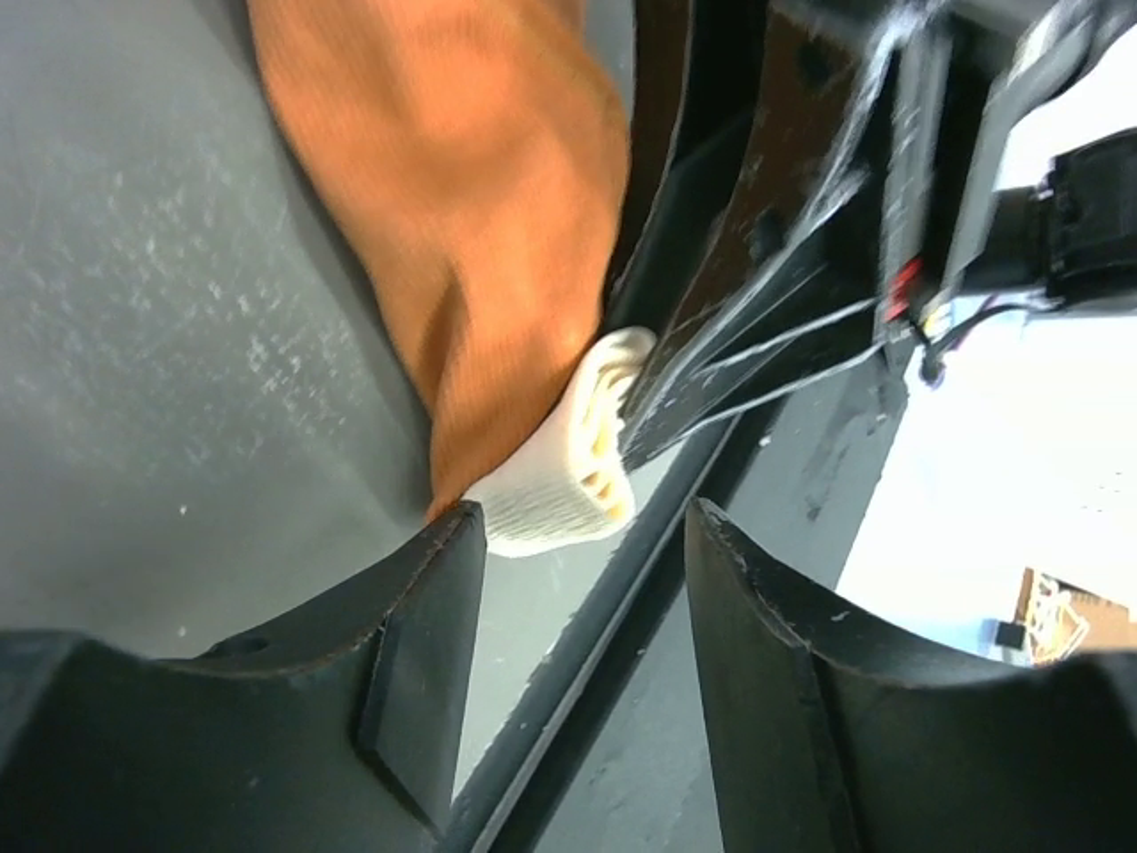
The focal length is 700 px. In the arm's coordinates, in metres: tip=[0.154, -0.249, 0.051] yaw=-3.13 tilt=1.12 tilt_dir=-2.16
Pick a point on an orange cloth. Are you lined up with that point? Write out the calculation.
Orange cloth: pixel (455, 128)
Going straight down, the gripper lands at: (554, 513)
Gap right in the picture ≈ -0.018 m
Gap up in the picture ≈ 0.082 m
Picture right, in the arm's axes = (cos(yaw), sin(yaw)) = (cos(-3.13), sin(-3.13)) = (-1.000, -0.012)
Picture up, in the arm's axes = (-sin(yaw), cos(yaw)) = (0.012, -1.000)
Move = gap right × picture right + gap up × picture up = -0.018 × (-1.000, -0.012) + 0.082 × (0.012, -1.000) = (0.019, -0.082) m
Goal = tip + move = (0.154, -0.249) + (0.019, -0.082) = (0.173, -0.331) m
Distance to move = √(0.019² + (-0.082)²) = 0.084 m
Lined up (within 0.02 m)? 0.084 ≥ 0.02, so no
